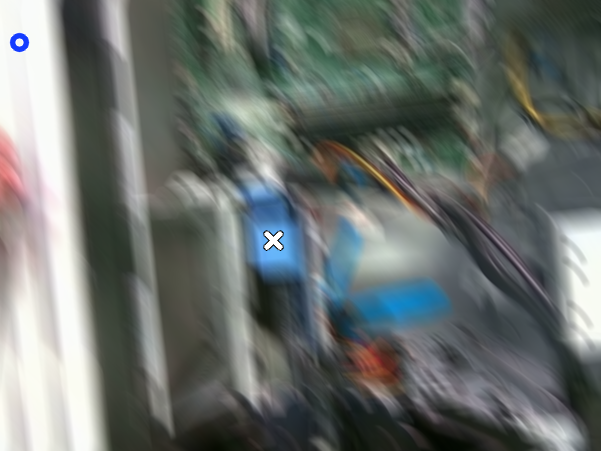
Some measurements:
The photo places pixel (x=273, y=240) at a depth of 7.1 inches.
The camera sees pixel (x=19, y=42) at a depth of 13.6 inches.
